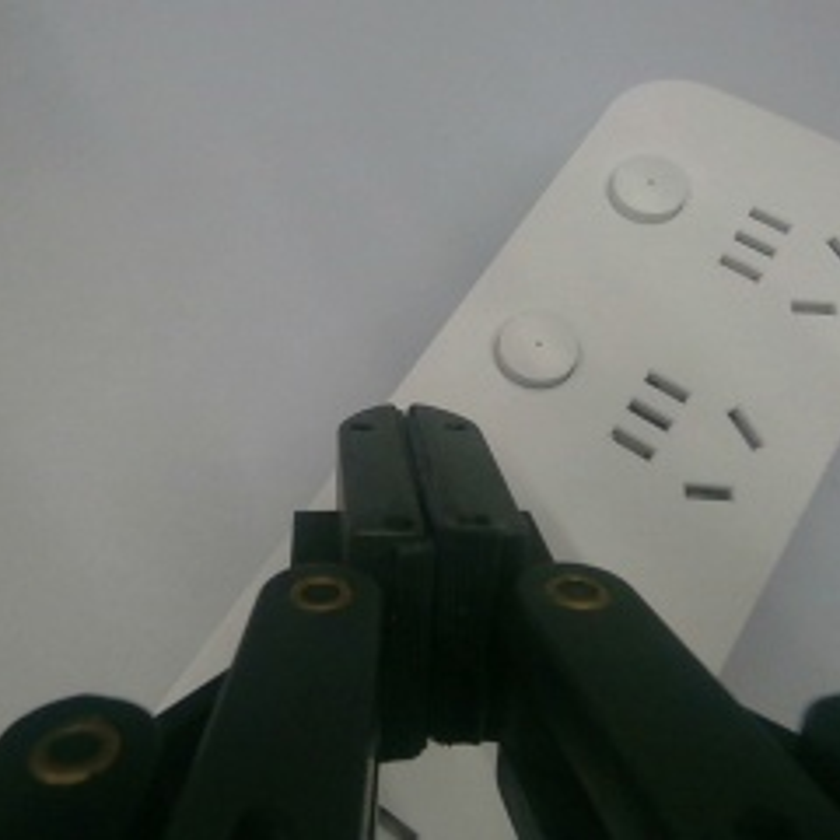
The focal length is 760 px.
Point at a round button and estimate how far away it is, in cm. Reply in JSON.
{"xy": [537, 348], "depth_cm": 13.5}
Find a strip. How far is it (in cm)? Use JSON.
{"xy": [698, 334], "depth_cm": 13.6}
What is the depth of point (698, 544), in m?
0.122
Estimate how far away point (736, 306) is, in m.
0.138
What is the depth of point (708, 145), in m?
0.151
